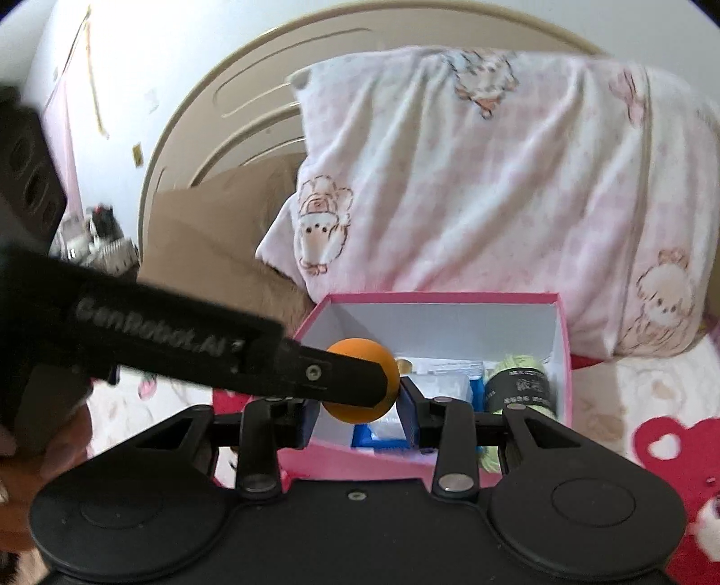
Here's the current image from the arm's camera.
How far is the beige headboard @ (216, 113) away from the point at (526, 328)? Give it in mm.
794
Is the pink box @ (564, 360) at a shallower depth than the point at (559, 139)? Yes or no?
Yes
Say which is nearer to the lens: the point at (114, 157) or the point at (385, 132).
point at (385, 132)
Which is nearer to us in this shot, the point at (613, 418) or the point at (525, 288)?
point at (613, 418)
